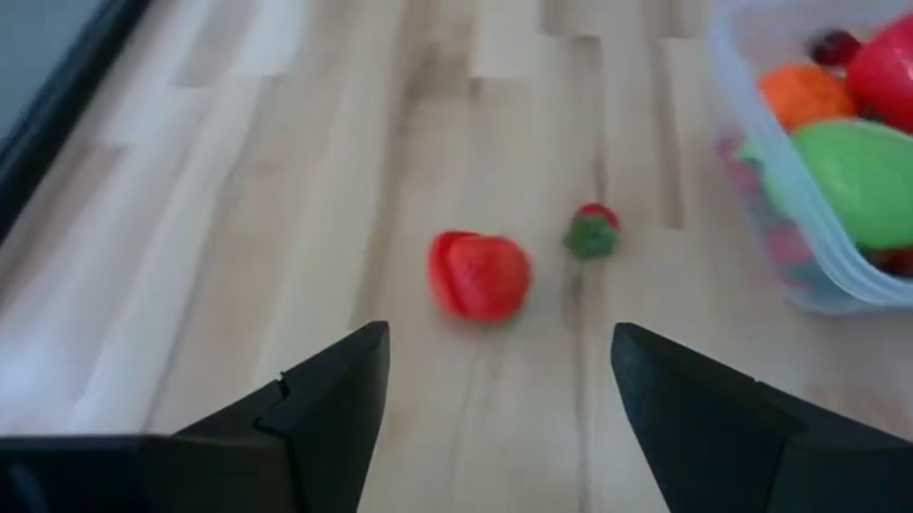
If you want to line up with the dark little cherry at pixel (835, 47), is it a left or a right move?
Options: right | left
right
Does the TCP fall short of the dark little cherry at pixel (835, 47) after 10 cm along its heading?
Options: Yes | No
Yes
remaining gripper advance to the red strawberry at pixel (480, 270)?
Options: 10 cm | 7 cm | 15 cm
10 cm
Homework: in the wrist camera image, how far above or below the gripper axis is the dark little cherry at pixel (835, 47)?
Options: down 8 cm | up 8 cm
up 8 cm
